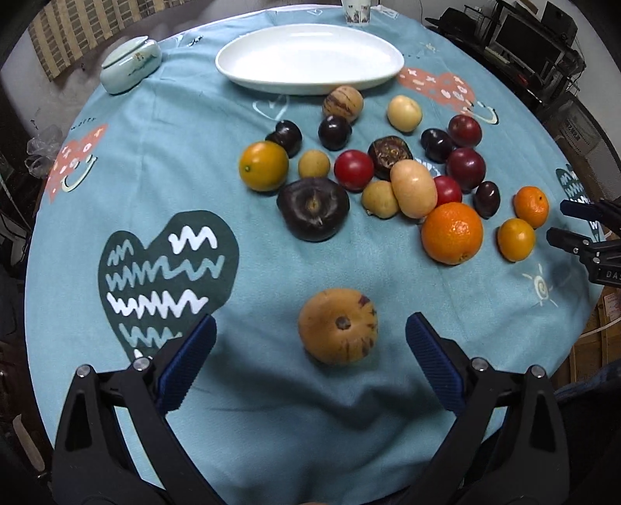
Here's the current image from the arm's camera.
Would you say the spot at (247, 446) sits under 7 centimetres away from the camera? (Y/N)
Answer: N
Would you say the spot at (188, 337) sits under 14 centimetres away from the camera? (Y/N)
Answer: Y
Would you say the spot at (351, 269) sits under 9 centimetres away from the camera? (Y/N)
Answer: N
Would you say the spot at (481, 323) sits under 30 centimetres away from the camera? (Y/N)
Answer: Y
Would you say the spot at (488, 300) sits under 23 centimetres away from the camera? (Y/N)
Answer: Y
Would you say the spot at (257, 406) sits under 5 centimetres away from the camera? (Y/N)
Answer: N
